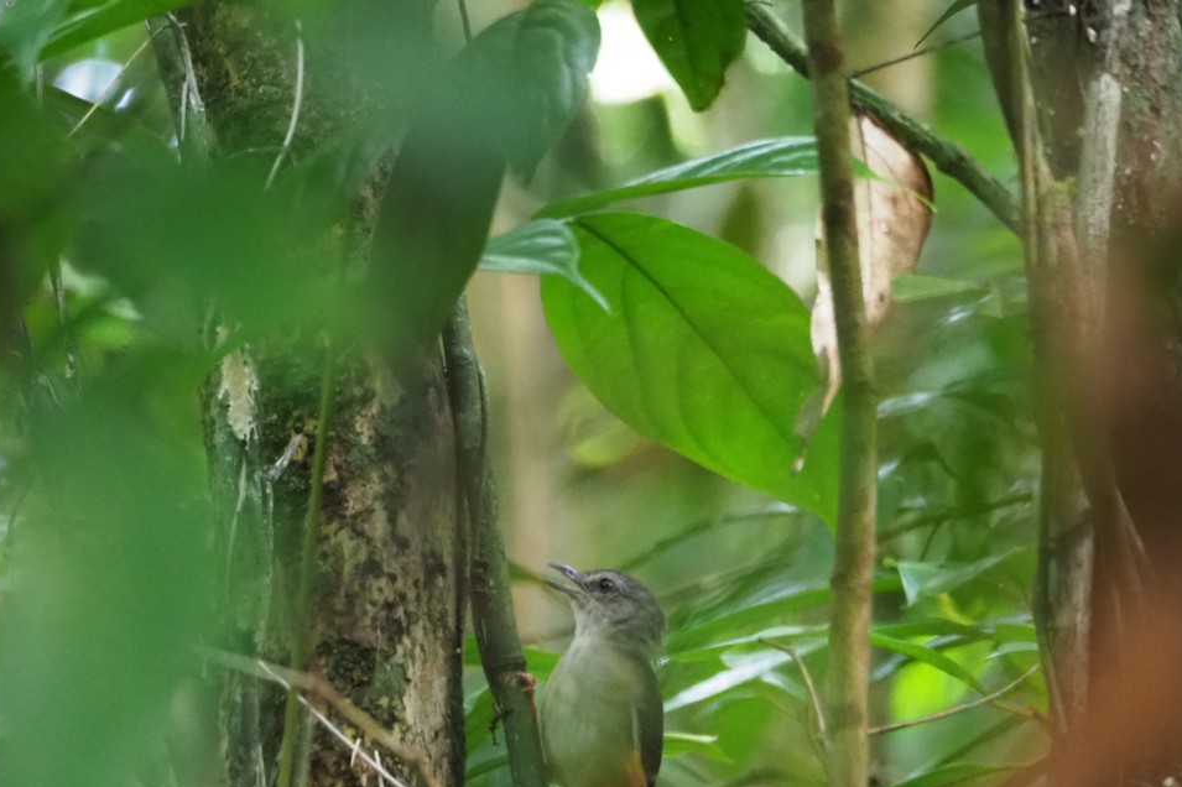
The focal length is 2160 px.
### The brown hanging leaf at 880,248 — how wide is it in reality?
43 mm

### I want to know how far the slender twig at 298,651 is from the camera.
743 mm

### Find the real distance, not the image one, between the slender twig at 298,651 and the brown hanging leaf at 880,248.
305 mm

